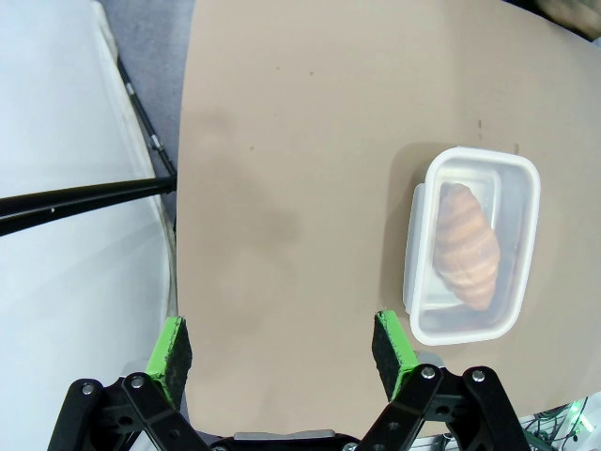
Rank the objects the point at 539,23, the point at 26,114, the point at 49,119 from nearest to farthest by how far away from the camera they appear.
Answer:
the point at 539,23 → the point at 26,114 → the point at 49,119

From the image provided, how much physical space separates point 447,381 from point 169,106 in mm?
1142

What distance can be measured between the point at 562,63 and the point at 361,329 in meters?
0.44

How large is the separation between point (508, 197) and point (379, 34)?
23.3 cm

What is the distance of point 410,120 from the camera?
32.8 centimetres

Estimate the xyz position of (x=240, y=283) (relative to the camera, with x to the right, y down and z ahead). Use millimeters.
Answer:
(-57, 55, 368)

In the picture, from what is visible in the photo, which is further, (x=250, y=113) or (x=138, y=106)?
(x=138, y=106)

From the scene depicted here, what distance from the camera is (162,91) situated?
101.9 centimetres

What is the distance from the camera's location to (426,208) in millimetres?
311

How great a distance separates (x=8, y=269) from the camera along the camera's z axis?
48.8 centimetres

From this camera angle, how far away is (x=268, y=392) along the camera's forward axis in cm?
40.0

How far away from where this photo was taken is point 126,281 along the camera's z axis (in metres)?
0.90

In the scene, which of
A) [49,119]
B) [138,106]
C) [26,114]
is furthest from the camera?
[138,106]

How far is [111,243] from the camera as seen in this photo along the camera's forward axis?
0.86m

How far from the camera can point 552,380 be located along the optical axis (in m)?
0.40

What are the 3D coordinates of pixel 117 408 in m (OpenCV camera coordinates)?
(-0.055, 0.055, 0.087)

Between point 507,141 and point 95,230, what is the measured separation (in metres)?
0.91

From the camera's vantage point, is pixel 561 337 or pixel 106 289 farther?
pixel 106 289

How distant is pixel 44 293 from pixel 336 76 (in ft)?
2.23

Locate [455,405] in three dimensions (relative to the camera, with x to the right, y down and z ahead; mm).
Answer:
(53, 56, 93)

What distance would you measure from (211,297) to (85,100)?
0.84 meters

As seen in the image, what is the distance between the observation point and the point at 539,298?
36.9 centimetres

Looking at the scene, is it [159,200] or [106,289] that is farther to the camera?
[159,200]
